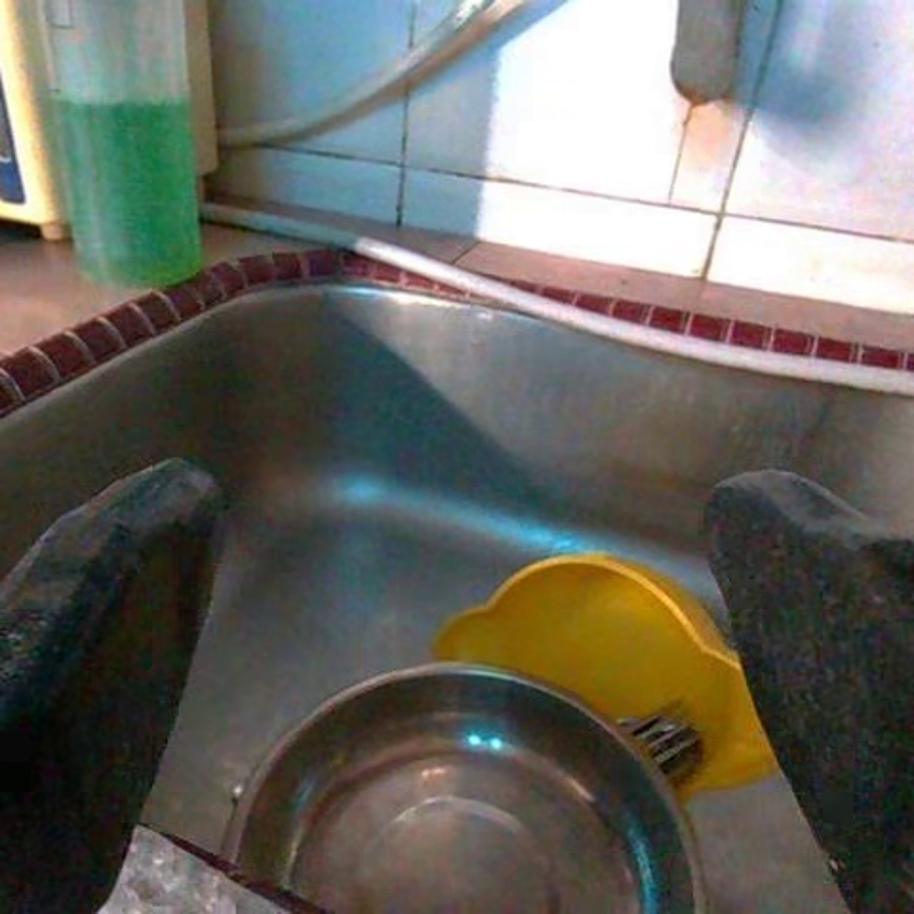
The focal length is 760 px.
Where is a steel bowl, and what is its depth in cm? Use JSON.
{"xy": [454, 789], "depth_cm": 32.6}
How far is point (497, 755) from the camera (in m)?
0.331
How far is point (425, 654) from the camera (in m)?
0.394
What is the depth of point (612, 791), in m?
0.308
